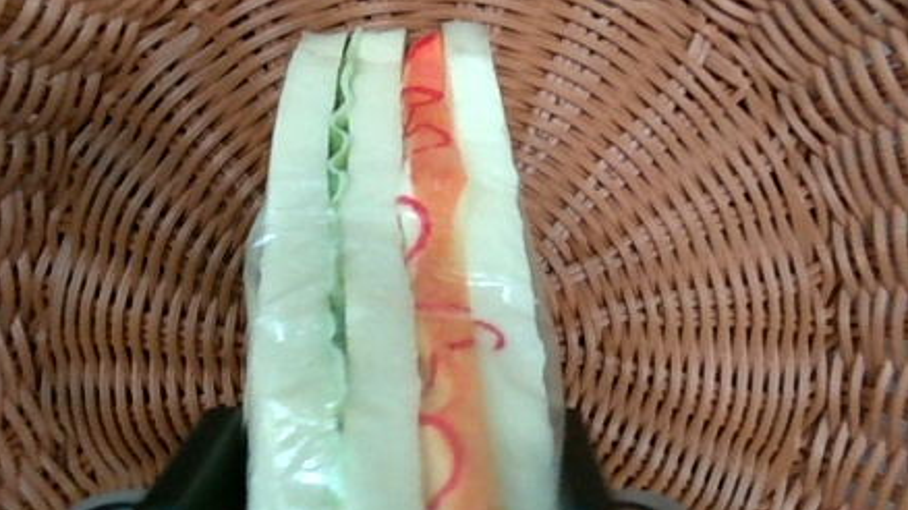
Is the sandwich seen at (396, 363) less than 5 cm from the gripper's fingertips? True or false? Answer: true
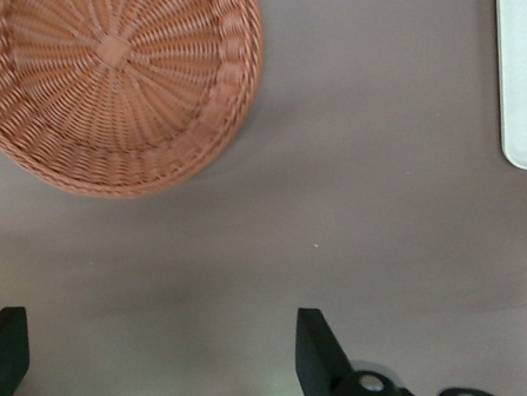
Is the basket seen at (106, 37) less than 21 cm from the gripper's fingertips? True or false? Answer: false
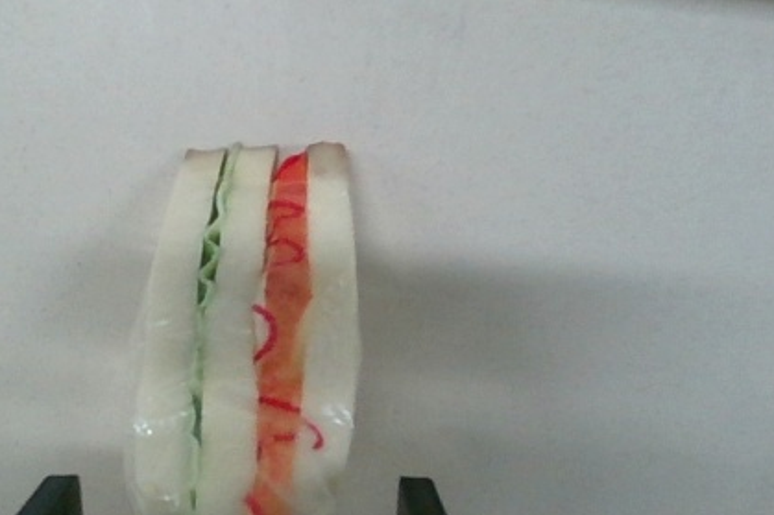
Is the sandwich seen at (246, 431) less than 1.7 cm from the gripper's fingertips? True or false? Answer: false
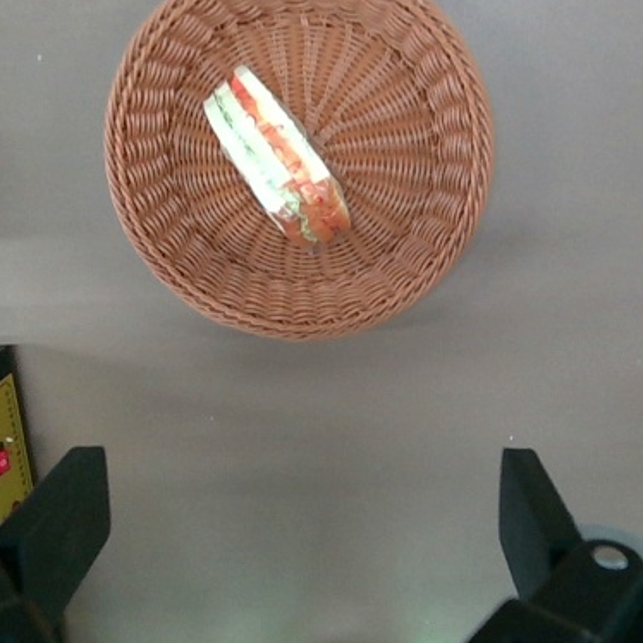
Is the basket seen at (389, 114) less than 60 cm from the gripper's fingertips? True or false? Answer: true
